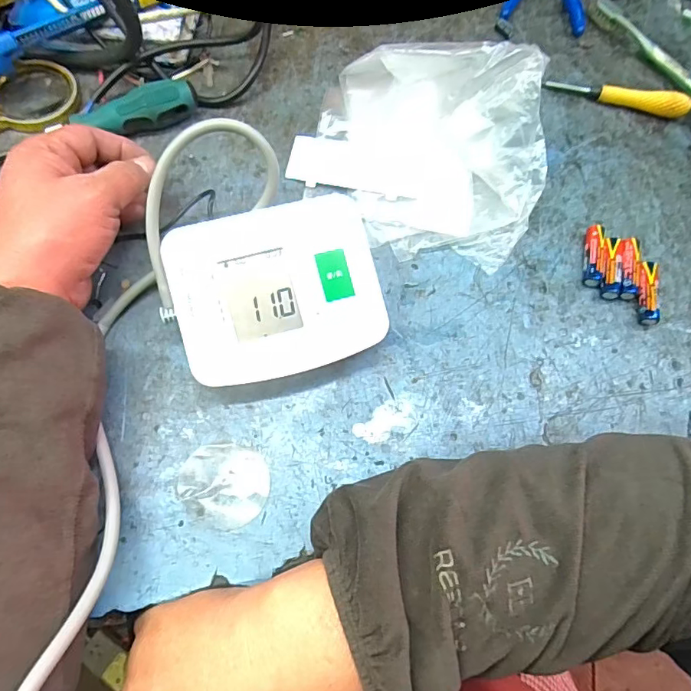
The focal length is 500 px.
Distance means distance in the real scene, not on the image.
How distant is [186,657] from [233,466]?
0.104 m

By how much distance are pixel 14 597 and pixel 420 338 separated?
27.3cm

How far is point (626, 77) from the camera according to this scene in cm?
47.0

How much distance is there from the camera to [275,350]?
0.318 meters

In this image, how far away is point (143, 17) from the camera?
416 mm

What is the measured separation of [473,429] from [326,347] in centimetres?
11.4

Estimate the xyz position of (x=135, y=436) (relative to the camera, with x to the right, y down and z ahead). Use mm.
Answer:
(-136, 59, 322)

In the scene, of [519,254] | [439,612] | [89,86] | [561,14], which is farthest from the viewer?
[561,14]

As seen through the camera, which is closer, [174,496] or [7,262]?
[7,262]

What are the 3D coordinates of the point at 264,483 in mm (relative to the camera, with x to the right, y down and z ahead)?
(-51, 88, 314)

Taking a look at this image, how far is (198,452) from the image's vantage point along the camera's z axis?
31.9cm

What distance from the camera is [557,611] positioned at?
8.87 inches

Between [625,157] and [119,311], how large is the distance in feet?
1.422

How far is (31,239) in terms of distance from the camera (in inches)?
10.96

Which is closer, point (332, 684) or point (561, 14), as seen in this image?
point (332, 684)

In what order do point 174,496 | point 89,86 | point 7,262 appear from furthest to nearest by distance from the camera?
point 89,86 → point 174,496 → point 7,262

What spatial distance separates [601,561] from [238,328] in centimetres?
23.3

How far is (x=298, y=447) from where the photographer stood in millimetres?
325

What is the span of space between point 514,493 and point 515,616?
0.054 m

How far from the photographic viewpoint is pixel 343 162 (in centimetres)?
40.7

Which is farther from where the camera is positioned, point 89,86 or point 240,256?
point 89,86

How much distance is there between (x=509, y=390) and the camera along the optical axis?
34.7 cm

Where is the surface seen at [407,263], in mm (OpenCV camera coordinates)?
(48, -63, 379)
